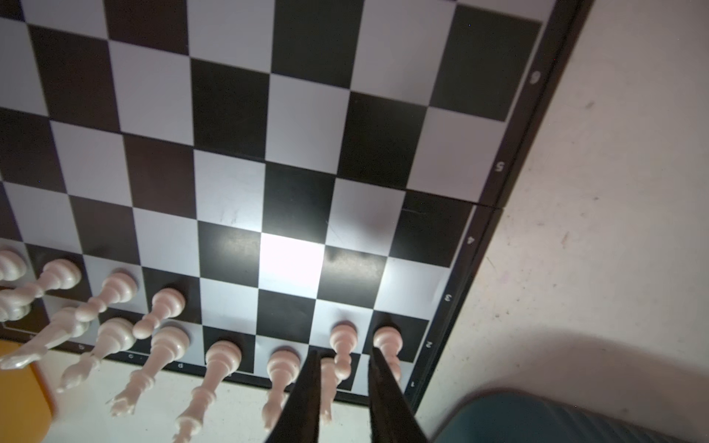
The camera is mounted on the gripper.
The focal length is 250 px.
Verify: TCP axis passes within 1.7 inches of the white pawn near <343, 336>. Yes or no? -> yes
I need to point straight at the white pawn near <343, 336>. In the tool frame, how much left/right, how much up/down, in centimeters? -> Move the gripper 0.3 centimeters right and 2.7 centimeters down.
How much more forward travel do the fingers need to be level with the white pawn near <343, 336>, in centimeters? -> I'd say 3.3 centimeters.
